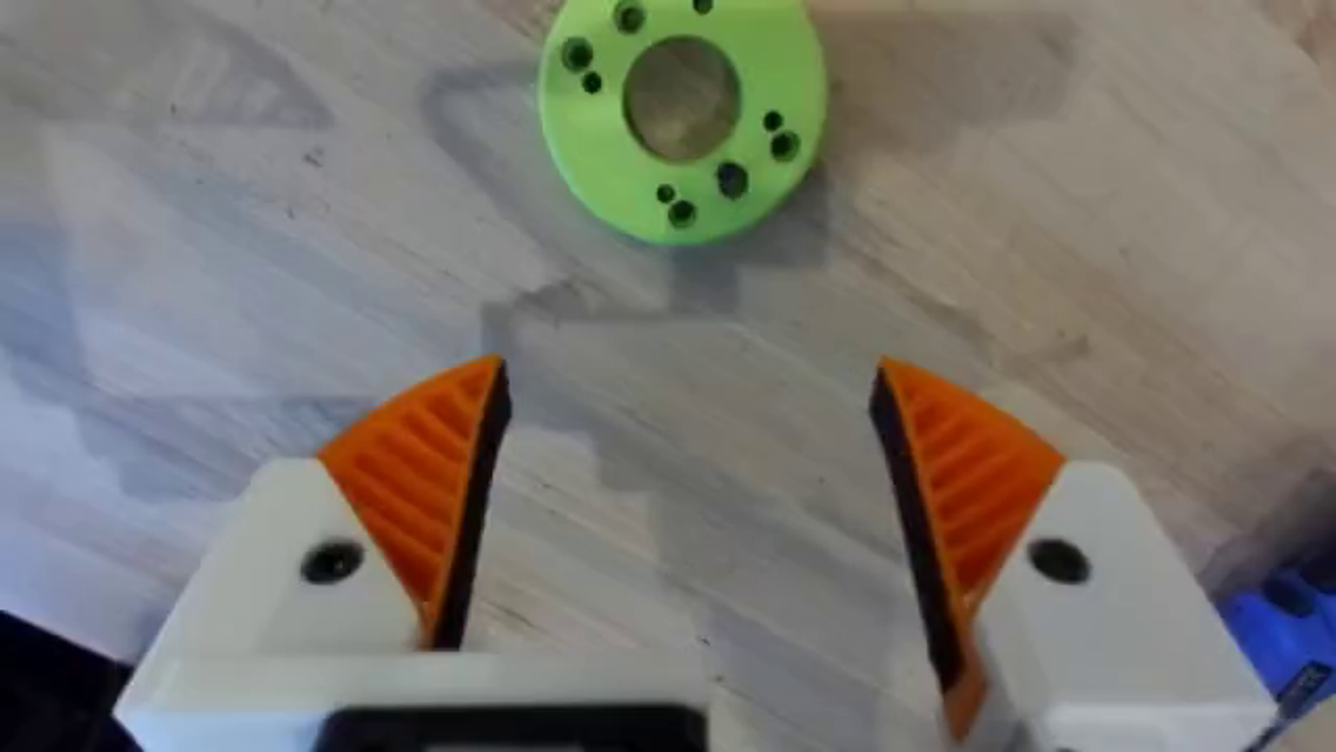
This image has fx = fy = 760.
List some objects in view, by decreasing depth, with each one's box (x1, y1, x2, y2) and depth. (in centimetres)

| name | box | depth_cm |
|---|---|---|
| blue plastic object | [1221, 549, 1336, 723] | 29.5 |
| green round disc | [539, 0, 827, 244] | 23.0 |

